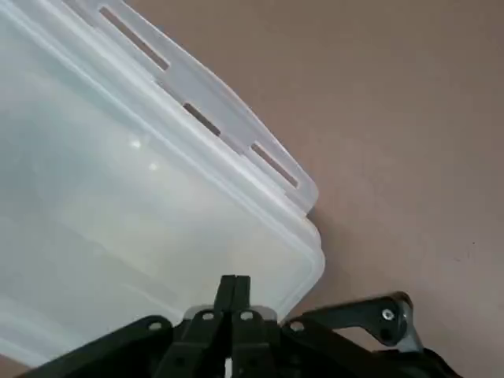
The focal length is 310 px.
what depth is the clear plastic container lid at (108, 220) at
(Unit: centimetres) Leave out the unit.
26.5
